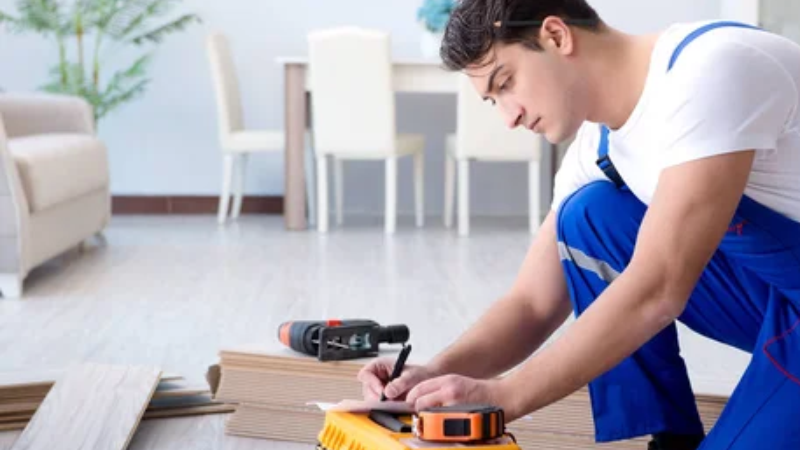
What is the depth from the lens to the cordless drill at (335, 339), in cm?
240.0
